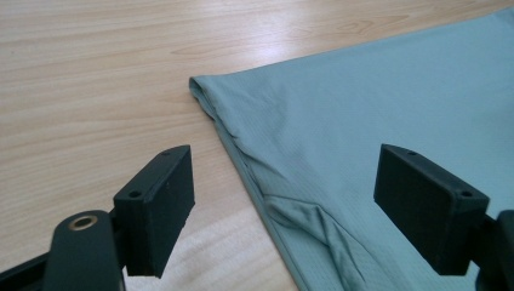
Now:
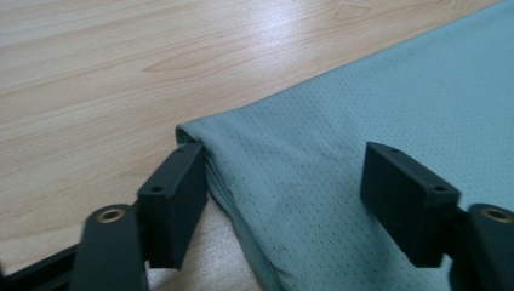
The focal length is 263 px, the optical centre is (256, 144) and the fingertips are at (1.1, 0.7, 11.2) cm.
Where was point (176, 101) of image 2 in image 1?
[189, 69]
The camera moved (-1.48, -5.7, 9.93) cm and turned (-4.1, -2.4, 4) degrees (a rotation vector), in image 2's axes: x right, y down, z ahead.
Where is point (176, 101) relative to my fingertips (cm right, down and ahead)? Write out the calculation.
Same point in image 1: (189, 69)
Lens distortion: small
Corrected for the turn = (189, 69) rotated by (4.1, 2.4, -4) degrees = (193, 54)
Parallax in y = 54 − 101 = -47 px
Pixels from centre = 54 − 144 = -90 px
Depth = (focal length × move down − pixels from centre × move ahead) ÷ parallax = (263 × (-5.7) − (-90) × 9.93) ÷ (-47) = (-1499.1 − (-893.7)) ÷ (-47) = -605.4 ÷ (-47) = 12.9 cm
Right of the camera = (x − centre x) × depth ÷ focal length = (176 − 256) × 12.9 ÷ 263 = -3.9 cm
Down from the camera = (y − centre y) × depth ÷ focal length = (101 − 144) × 12.9 ÷ 263 = -2.1 cm
From the fingertips = (right, down, depth) − fingertips = (-3.9, -2.1, 12.9) − (1.1, 0.7, 11.2) = (-5.0, -2.8, 1.7) cm
Would the fingertips close on that exact spot? no
